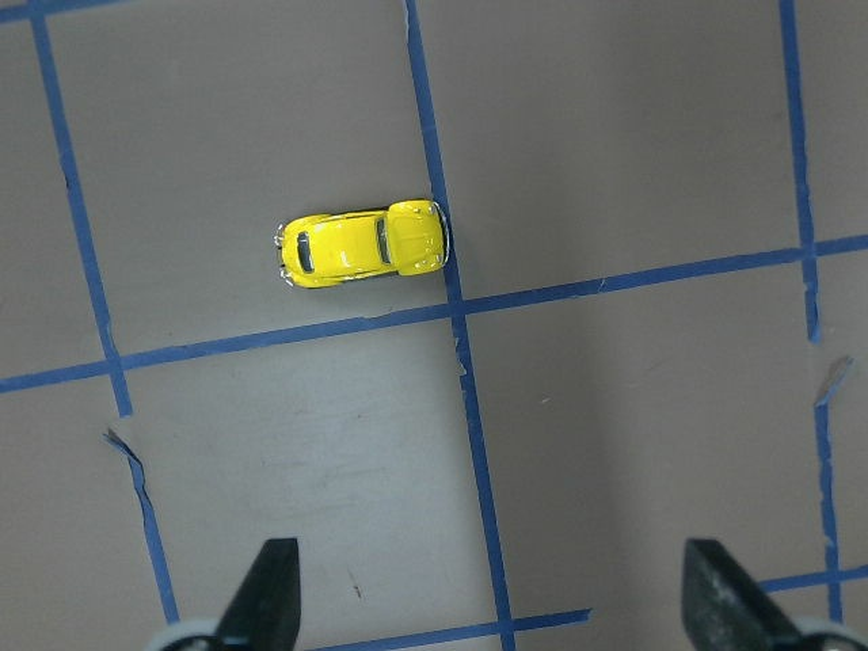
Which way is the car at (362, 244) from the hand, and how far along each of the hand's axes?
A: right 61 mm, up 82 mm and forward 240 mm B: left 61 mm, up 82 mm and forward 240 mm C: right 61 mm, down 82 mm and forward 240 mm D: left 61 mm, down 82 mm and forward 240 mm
B
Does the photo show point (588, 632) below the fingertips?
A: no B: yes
B
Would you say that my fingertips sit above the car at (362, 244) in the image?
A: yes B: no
B
